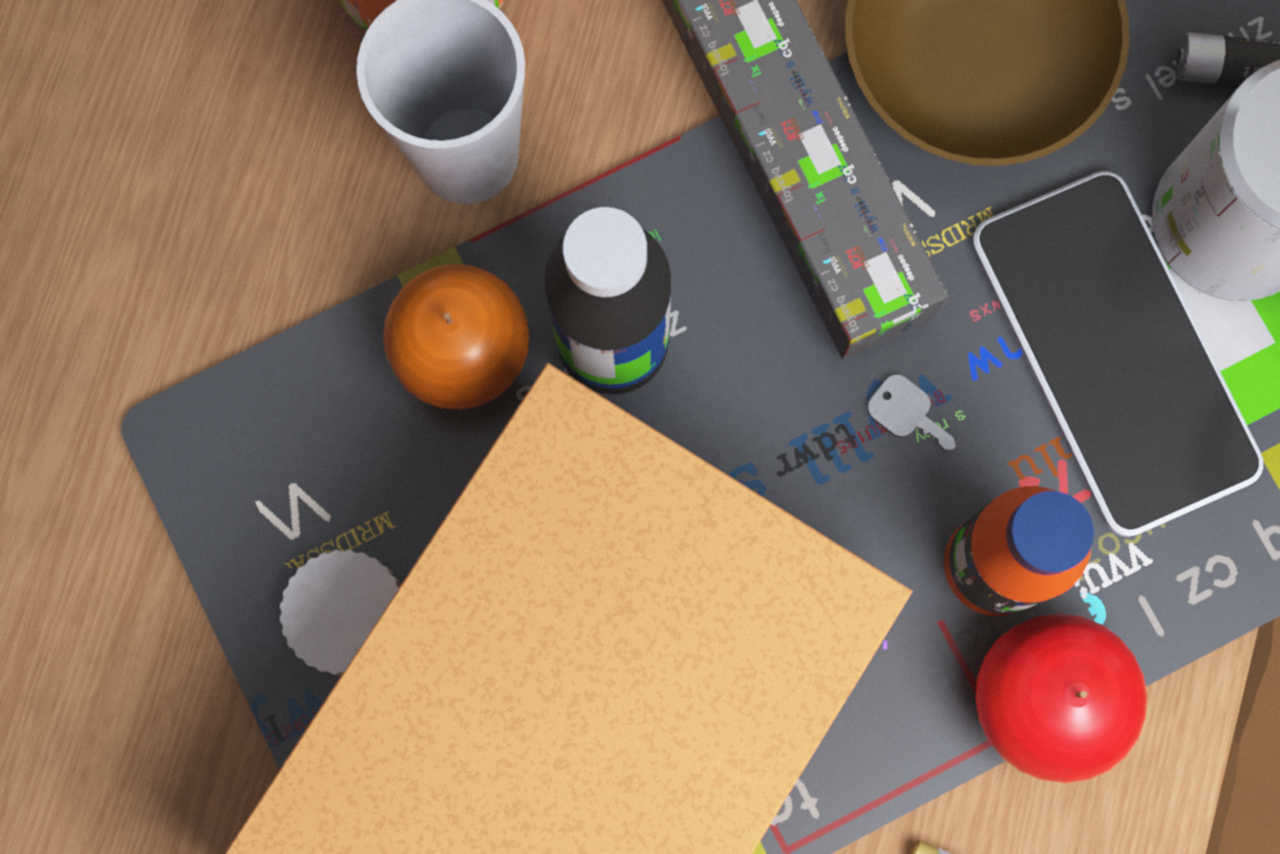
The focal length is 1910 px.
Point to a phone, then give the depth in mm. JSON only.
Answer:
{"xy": [1116, 353], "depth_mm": 827}

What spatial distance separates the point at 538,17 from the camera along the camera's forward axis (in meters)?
0.866

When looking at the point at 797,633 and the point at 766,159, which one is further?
the point at 766,159

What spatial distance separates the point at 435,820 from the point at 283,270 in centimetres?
26.6

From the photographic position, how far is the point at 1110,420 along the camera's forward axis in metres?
0.822

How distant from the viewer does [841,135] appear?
814 mm

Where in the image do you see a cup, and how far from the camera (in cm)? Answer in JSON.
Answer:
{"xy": [447, 92], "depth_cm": 83.6}

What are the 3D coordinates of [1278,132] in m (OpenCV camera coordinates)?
(0.247, -0.114, 0.737)

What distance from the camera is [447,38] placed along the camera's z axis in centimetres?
78.9

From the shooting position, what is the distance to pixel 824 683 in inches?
28.46

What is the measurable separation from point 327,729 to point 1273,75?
0.443 m

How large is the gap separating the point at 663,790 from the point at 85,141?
0.395m

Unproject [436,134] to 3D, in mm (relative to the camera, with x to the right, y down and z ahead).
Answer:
(-91, -131, 853)

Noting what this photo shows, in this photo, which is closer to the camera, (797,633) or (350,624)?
(797,633)

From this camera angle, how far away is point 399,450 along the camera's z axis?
0.829 metres

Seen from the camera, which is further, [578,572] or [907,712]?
[907,712]

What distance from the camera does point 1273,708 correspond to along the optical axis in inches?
57.98

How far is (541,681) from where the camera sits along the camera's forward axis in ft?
2.374

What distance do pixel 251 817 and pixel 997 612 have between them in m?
0.314
